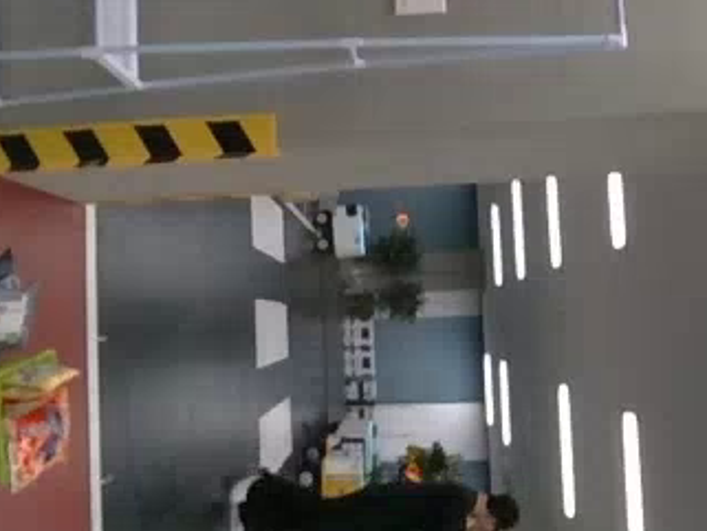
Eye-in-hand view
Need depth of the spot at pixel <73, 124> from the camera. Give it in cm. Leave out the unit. 214
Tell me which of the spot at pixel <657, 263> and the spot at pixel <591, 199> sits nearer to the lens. spot at pixel <657, 263>
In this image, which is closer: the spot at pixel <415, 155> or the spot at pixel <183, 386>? spot at pixel <415, 155>
